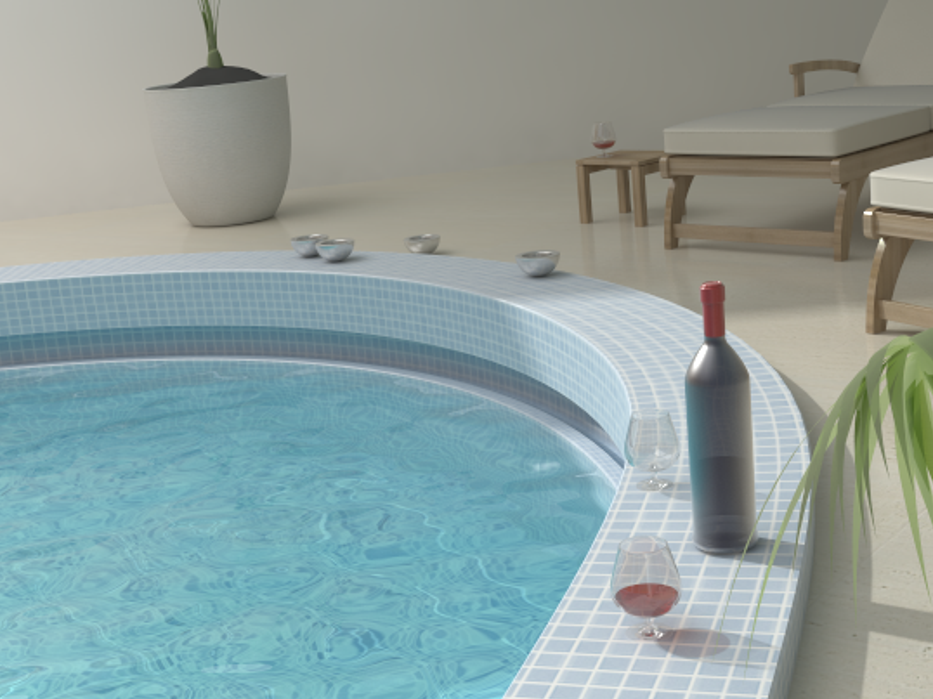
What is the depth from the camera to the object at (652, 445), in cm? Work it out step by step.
Opposite edges: (653, 411), (653, 490)
Real size across the line of sight ~ 14.3 cm
Size in the image = 490 - 411 = 79 px
Focal length ~ 1540 px
Distance = focal length * real size / size in the image = 1540 * 14.3 / 79 = 278.8 cm
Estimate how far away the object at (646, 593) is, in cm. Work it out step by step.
Opposite edges: (646, 535), (646, 637)
Real size across the line of sight ~ 14.5 cm
Size in the image = 637 - 535 = 102 px
Distance = focal length * real size / size in the image = 1540 * 14.5 / 102 = 218.9 cm
